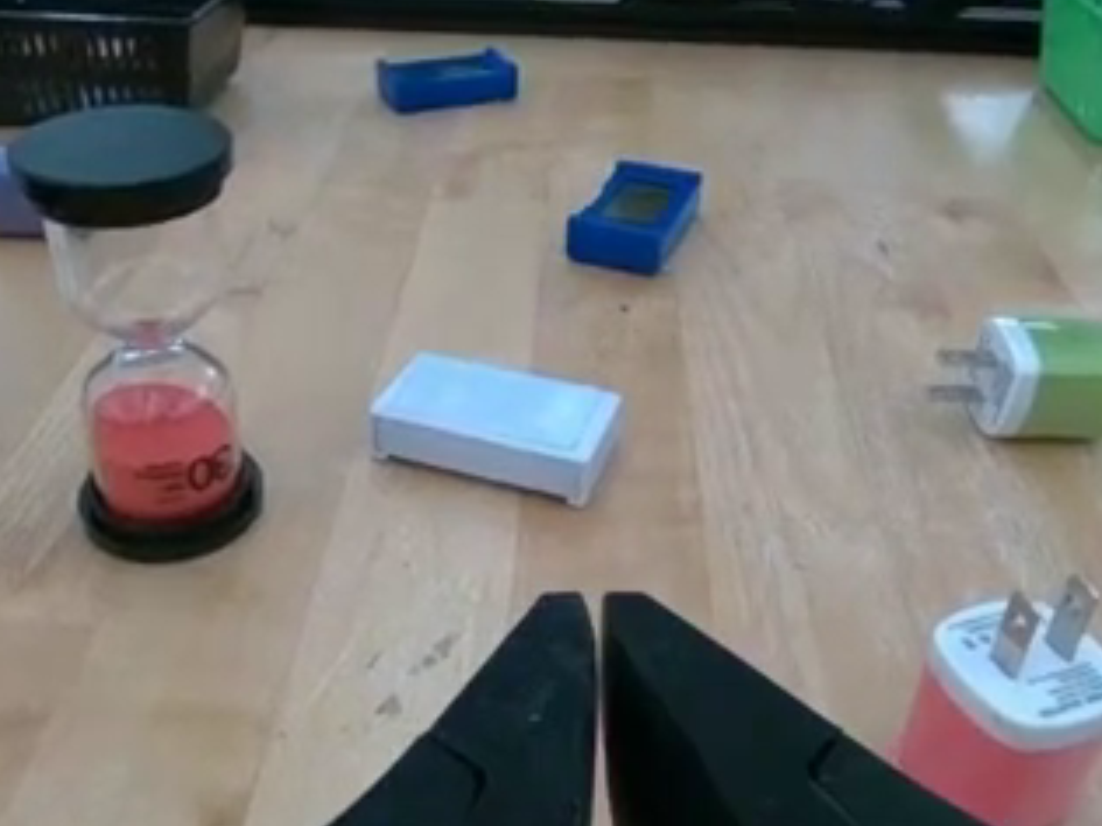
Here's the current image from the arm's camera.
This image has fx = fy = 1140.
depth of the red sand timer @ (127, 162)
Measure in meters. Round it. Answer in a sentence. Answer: The red sand timer @ (127, 162) is at a depth of 0.23 m.
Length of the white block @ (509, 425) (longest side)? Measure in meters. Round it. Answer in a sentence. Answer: The length of the white block @ (509, 425) is about 0.06 m.
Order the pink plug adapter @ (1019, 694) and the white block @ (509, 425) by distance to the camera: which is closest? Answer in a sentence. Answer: Of the pink plug adapter @ (1019, 694) and the white block @ (509, 425), the one in front from the camera's view is the pink plug adapter.
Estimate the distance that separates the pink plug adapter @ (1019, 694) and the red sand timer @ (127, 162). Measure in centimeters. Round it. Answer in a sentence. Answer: From the pink plug adapter @ (1019, 694) to the red sand timer @ (127, 162) it is 20 cm.
